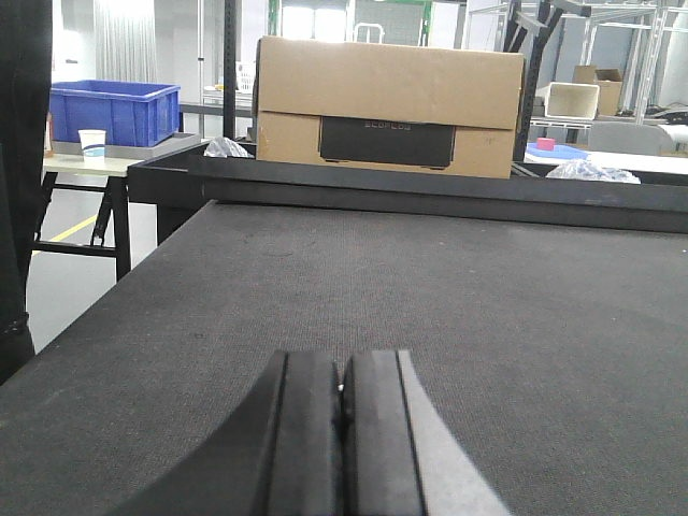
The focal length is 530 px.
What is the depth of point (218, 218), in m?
0.861
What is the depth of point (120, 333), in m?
0.482
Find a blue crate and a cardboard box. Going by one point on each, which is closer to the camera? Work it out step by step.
Blue crate: pixel (113, 109), depth ≈ 143.0 cm
Cardboard box: pixel (387, 101), depth ≈ 91.3 cm
Compare the depths: 91.3 < 143.0
Closer to the camera: cardboard box
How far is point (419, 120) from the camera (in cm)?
92.2
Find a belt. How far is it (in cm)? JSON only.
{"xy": [429, 290], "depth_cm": 61.3}
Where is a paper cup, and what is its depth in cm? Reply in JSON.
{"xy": [92, 141], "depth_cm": 136.1}
